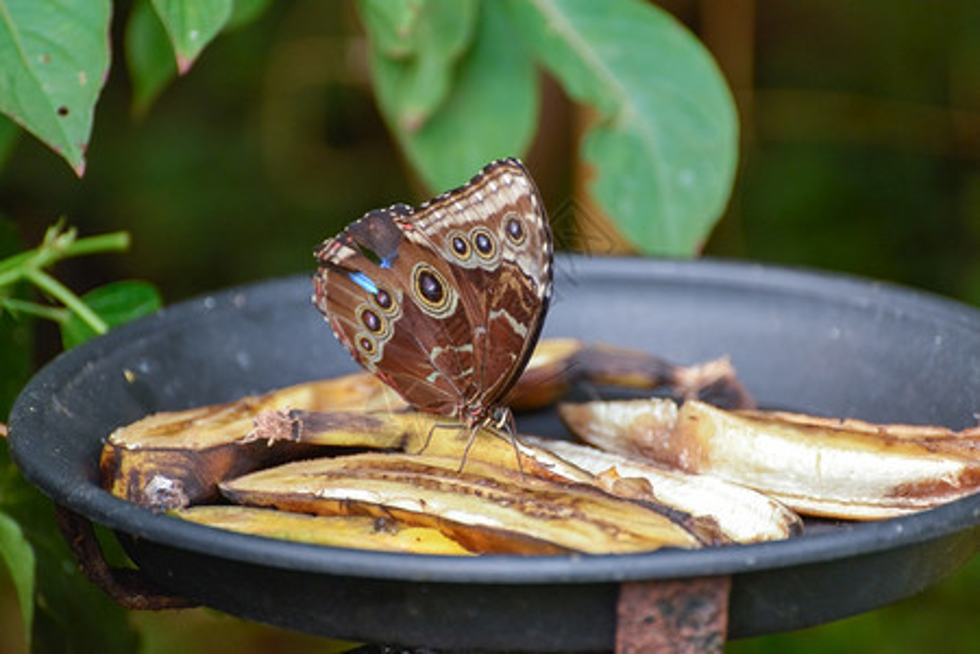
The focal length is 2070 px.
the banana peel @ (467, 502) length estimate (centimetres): 14.1
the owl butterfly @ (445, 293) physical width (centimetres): 7.1
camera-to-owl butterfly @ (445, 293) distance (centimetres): 66.9
